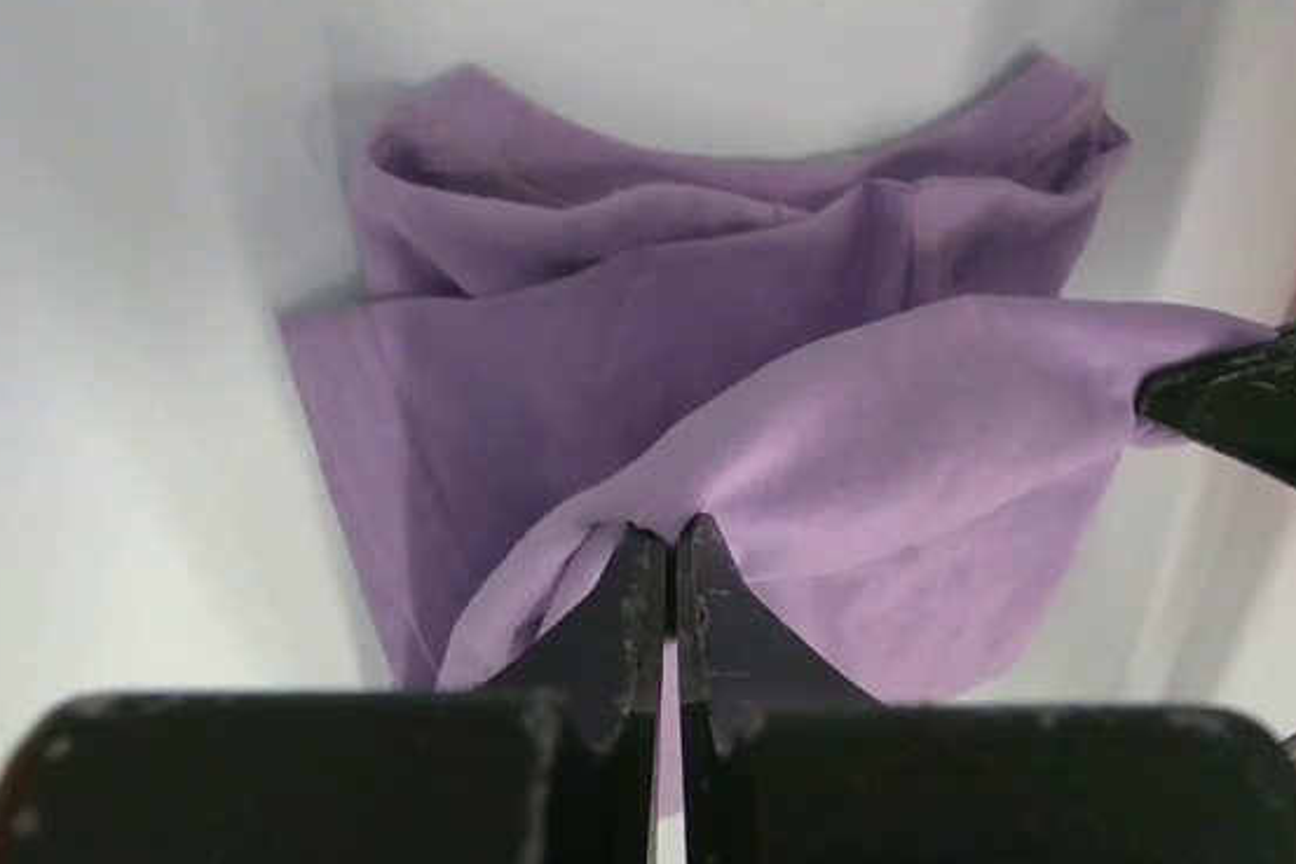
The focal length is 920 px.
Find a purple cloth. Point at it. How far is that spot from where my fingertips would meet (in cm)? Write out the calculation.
Where the fingertips would meet: at (670, 533), depth ≈ 14.9 cm
Purple cloth: at (594, 331), depth ≈ 23.6 cm
Ahead = object depth - fingertip depth = 23.6 - 14.9 = 8.7 cm
Right of the fingertips ≈ -2.1 cm
Down from the fingertips ≈ -4.2 cm
Straight-line distance = sqrt(ahead^2 + right^2 + down^2) = sqrt(8.7^2 + (-2.1)^2 + (-4.2)^2) = 9.9 cm
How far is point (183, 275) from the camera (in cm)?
18.7
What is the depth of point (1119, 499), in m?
0.416
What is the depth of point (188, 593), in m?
0.214
